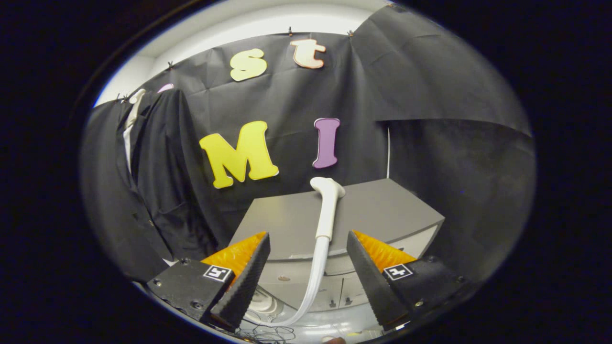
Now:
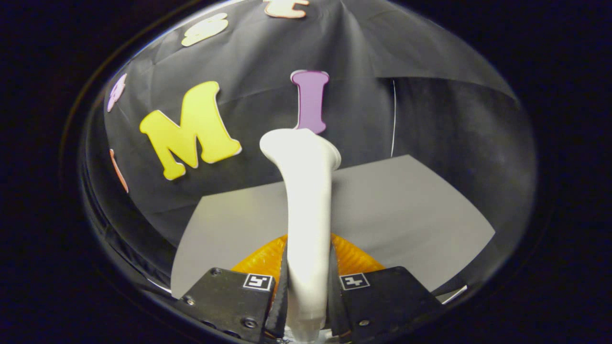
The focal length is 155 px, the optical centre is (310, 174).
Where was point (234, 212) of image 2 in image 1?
[282, 204]
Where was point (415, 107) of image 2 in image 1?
[400, 142]
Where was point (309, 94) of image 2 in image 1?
[325, 137]
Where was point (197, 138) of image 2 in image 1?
[247, 161]
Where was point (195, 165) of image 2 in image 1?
[242, 180]
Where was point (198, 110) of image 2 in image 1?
[251, 141]
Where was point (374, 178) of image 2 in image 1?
[363, 189]
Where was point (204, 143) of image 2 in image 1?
[253, 165]
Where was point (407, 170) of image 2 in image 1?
[385, 184]
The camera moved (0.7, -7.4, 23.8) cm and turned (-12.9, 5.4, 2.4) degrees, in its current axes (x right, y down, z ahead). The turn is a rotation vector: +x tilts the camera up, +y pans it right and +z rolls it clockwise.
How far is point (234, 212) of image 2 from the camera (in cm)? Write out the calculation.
In image 1: (282, 204)
Lens distortion: too large to triangulate
Depth by eye: about 25.2 cm
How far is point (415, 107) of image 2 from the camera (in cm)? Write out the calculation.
In image 1: (400, 142)
Lens distortion: too large to triangulate
Depth by eye: about 38.3 cm
